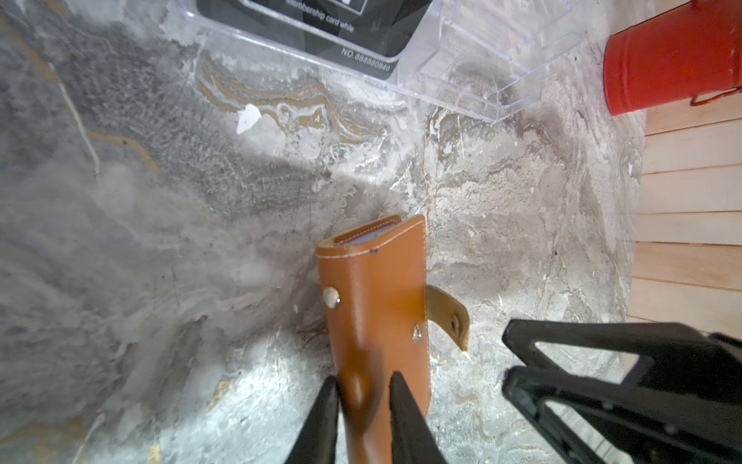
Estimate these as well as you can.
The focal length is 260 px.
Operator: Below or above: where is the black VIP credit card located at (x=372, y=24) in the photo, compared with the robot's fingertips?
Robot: above
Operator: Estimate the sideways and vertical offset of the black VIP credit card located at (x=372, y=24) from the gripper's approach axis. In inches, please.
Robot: 0.2 right, 4.5 up
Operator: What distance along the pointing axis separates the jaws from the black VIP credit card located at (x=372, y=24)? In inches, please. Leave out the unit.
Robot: 3.0
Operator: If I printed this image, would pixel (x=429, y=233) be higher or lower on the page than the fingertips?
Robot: higher
